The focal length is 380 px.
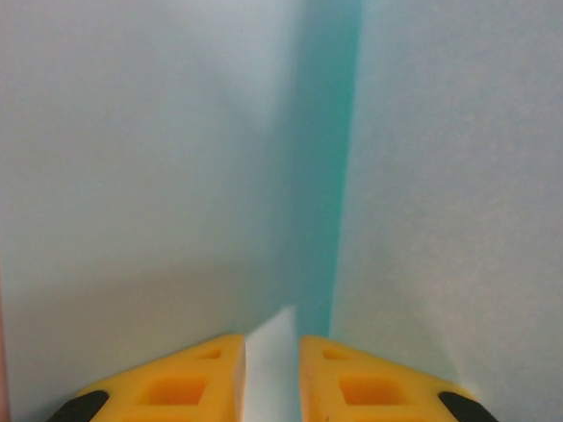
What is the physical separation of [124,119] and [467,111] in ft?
0.18

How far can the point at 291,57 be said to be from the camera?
0.250ft

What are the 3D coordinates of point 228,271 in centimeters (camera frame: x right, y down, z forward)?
(-1.1, 1.3, 7.8)

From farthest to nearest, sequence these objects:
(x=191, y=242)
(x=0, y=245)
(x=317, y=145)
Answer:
(x=317, y=145) > (x=191, y=242) > (x=0, y=245)

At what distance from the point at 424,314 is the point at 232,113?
5.2cm

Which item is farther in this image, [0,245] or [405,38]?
[405,38]

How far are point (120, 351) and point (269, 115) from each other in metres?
0.05

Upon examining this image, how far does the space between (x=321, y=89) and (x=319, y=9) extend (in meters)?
0.02

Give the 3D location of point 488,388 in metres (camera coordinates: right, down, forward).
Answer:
(0.034, 0.029, 0.062)

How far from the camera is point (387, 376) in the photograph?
0.07m

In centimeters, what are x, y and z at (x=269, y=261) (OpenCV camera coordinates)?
(-0.3, 1.2, 8.7)

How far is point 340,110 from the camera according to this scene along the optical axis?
91 millimetres

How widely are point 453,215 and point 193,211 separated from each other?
0.04 meters

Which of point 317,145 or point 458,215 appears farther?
point 317,145

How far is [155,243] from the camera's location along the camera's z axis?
63 millimetres

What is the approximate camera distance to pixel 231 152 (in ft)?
0.23

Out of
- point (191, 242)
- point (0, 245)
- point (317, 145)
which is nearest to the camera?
point (0, 245)

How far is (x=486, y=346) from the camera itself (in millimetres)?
62

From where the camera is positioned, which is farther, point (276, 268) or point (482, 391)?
point (276, 268)

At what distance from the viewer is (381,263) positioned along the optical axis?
3.13 inches

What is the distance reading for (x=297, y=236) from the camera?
9.3 cm

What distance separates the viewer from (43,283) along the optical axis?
5.1 centimetres
